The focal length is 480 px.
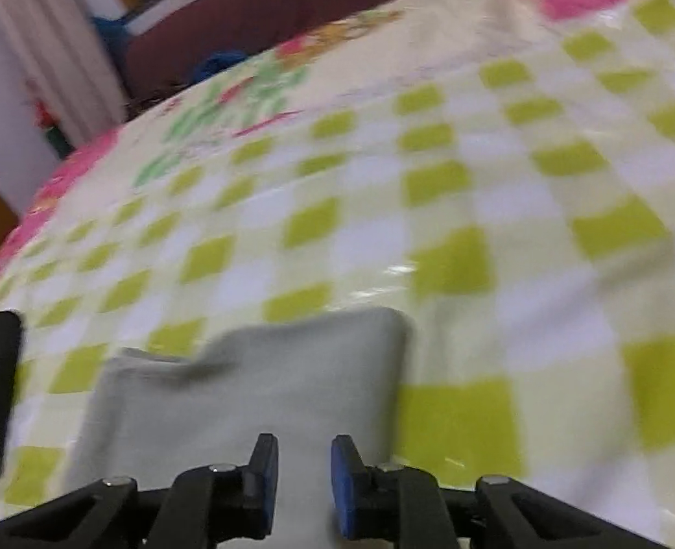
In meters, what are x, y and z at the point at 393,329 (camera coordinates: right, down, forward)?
(0.028, 0.027, 0.239)

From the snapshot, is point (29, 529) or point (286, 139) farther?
point (286, 139)

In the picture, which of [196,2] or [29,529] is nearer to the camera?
[29,529]

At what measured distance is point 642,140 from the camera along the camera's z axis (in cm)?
30.0

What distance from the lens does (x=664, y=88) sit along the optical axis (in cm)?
33.1

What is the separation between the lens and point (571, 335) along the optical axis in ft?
0.694

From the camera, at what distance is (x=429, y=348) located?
24.0 centimetres

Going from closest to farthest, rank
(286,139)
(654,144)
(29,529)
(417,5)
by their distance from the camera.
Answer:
(29,529) → (654,144) → (286,139) → (417,5)

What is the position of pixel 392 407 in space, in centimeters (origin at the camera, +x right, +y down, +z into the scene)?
(2.5, 5.9, 21.1)

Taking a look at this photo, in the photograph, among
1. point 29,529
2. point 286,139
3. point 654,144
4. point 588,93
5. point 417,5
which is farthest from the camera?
point 417,5

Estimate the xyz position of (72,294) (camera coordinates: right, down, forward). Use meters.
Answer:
(-0.320, 0.017, 0.524)

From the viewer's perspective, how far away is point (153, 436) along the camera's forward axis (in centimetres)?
24.5

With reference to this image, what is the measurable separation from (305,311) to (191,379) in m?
0.088

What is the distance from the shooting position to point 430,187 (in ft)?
1.196

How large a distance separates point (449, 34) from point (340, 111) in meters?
0.228

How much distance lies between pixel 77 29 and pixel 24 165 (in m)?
0.767

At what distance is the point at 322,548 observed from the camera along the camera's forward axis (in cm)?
16.0

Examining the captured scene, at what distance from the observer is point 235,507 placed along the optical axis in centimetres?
8.6

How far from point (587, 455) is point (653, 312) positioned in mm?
83

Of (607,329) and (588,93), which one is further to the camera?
(588,93)

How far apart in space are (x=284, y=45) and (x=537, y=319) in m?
1.087

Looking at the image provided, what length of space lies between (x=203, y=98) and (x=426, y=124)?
0.752m

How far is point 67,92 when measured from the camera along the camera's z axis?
2.099 metres
